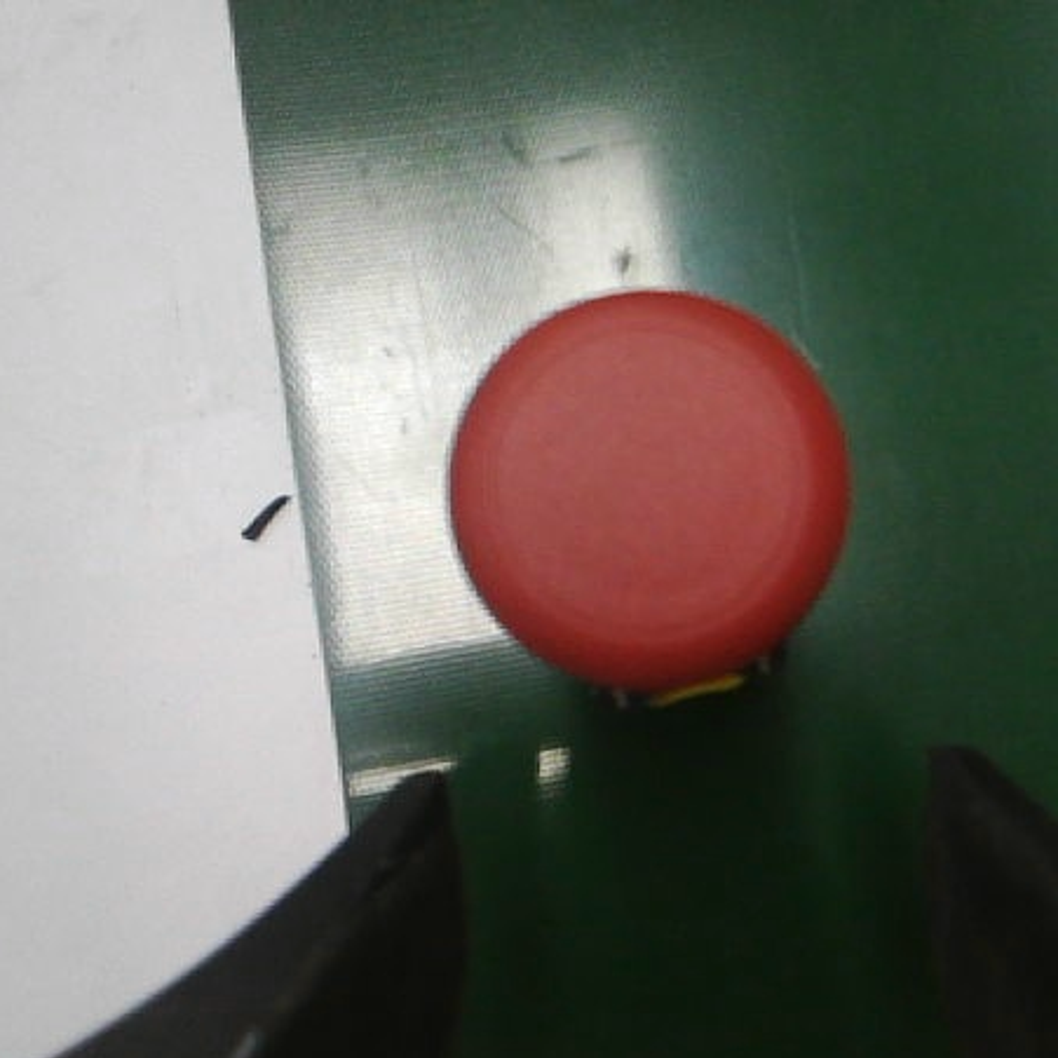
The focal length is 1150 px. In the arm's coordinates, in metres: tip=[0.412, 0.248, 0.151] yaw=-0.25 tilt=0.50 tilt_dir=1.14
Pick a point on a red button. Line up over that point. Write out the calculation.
Red button: at (648, 498)
Where the gripper would land: (668, 800)
Gap right in the image ≈ -0.007 m
Gap up in the image ≈ 0.032 m
Image right, in the arm's axes = (cos(yaw), sin(yaw)) = (cos(-0.25), sin(-0.25)) = (0.969, -0.247)
Image up, in the arm's axes = (-sin(yaw), cos(yaw)) = (0.247, 0.969)
Move = gap right × image right + gap up × image up = -0.007 × (0.969, -0.247) + 0.032 × (0.247, 0.969) = (0.001, 0.033) m
Target = tip + move = (0.412, 0.248) + (0.001, 0.033) = (0.413, 0.281) m
Distance to move = √(0.001² + 0.033²) = 0.033 m
Already lined up (within 0.02 m)? 0.033 ≥ 0.02, so no
